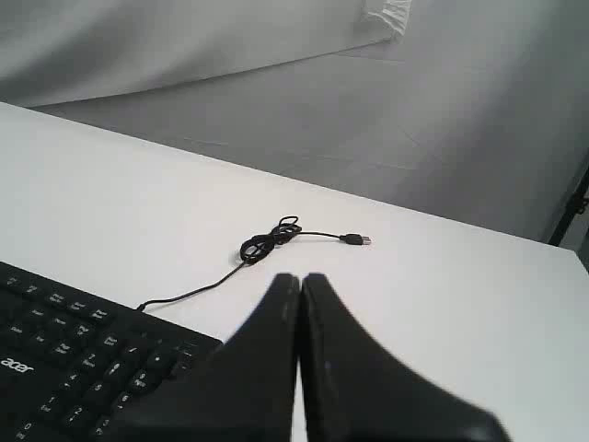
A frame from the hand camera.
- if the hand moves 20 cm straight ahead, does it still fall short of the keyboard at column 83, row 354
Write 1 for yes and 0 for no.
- 0
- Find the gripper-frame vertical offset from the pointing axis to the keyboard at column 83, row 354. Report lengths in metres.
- 0.119 m down
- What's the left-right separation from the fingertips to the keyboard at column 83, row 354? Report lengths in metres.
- 0.134 m left
